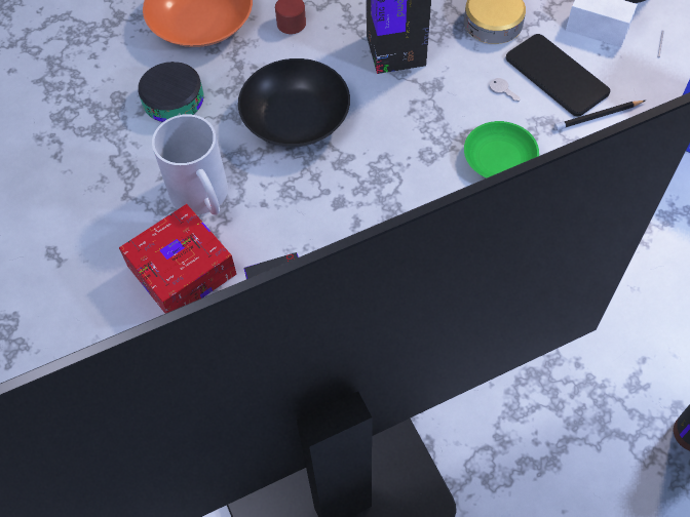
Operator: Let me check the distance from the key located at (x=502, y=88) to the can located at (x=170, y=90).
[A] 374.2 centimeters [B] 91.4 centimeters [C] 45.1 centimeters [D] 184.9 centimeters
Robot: C
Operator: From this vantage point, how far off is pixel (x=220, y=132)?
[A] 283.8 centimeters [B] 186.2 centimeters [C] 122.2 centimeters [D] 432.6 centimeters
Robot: C
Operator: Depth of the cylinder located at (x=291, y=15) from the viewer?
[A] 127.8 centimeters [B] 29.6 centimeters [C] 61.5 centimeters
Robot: A
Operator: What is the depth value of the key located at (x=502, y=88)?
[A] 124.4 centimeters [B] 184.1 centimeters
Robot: A
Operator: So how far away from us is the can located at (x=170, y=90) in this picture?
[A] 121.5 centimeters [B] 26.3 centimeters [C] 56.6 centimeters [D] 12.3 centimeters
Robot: A
